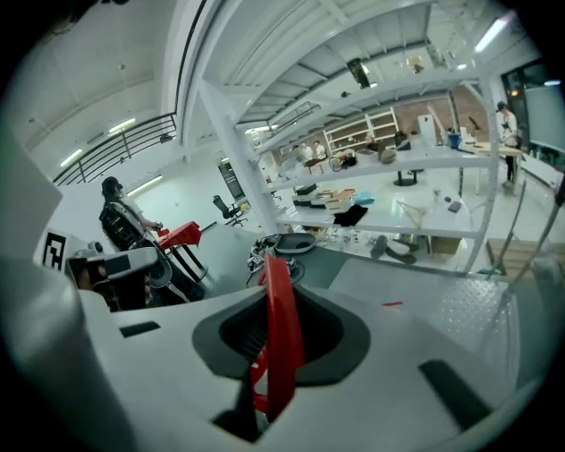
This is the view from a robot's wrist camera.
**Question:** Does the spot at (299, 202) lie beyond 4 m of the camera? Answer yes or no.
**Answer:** no

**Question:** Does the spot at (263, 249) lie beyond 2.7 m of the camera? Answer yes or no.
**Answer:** no

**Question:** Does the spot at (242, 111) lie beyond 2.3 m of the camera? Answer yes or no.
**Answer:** no

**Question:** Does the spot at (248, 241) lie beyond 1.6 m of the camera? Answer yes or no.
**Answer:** yes

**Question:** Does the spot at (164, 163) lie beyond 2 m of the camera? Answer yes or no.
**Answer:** yes

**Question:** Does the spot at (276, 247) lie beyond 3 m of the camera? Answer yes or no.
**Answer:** no

